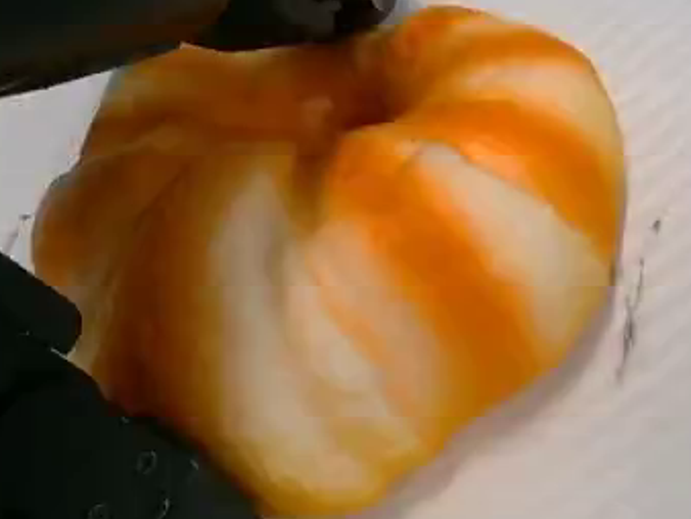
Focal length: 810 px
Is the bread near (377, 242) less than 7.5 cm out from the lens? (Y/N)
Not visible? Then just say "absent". N
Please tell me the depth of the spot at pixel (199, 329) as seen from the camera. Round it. Roughly 12 cm
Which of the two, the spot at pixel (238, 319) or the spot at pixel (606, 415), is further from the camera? The spot at pixel (606, 415)
